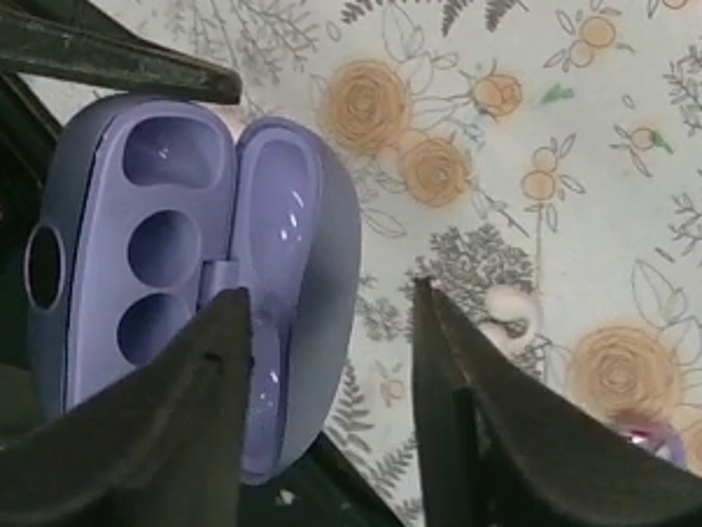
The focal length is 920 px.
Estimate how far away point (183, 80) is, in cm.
15.9
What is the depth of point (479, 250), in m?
0.361
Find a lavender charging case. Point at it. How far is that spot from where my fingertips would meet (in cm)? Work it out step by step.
Where the fingertips would meet: pixel (330, 308), depth ≈ 14.9 cm
Lavender charging case: pixel (164, 213), depth ≈ 15.6 cm
Forward = object depth - fingertip depth = 15.6 - 14.9 = 0.7 cm
Right of the fingertips ≈ -2.8 cm
Down from the fingertips ≈ -1.5 cm
Straight-line distance = √(forward² + right² + down²) = √(0.7² + (-2.8)² + (-1.5)²) = 3.3 cm
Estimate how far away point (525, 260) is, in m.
0.352
